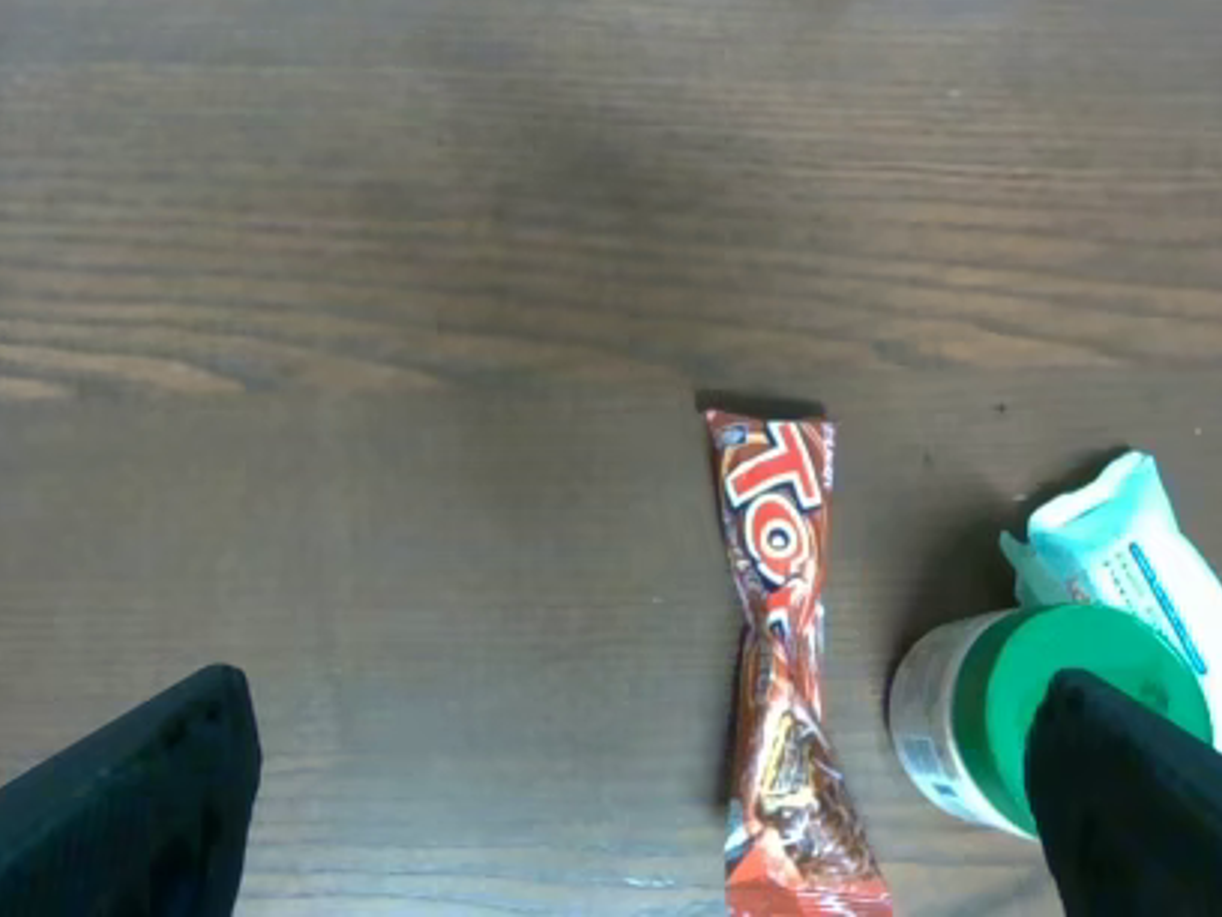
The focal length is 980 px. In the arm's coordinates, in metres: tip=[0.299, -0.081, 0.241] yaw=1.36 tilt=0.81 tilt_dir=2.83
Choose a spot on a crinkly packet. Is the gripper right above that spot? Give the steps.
Crinkly packet: pixel (798, 855)
Going straight down, the gripper lands at: (552, 730)
Gap right in the image ~ 0.075 m
Gap up in the image ~ -0.035 m
Image right, in the arm's axes = (cos(yaw), sin(yaw)) = (cos(1.36), sin(1.36)) = (0.209, 0.978)
Image up, in the arm's axes = (-sin(yaw), cos(yaw)) = (-0.978, 0.209)
Move = gap right * image right + gap up * image up = 0.075 * (0.209, 0.978) + (-0.035) * (-0.978, 0.209) = (0.050, 0.066) m
Target = tip + move = (0.299, -0.081) + (0.050, 0.066) = (0.349, -0.015) m
Distance to move = sqrt(0.050**2 + 0.066**2) = 0.083 m
Lined up (within 0.02 m)? 0.083 >= 0.02, so no
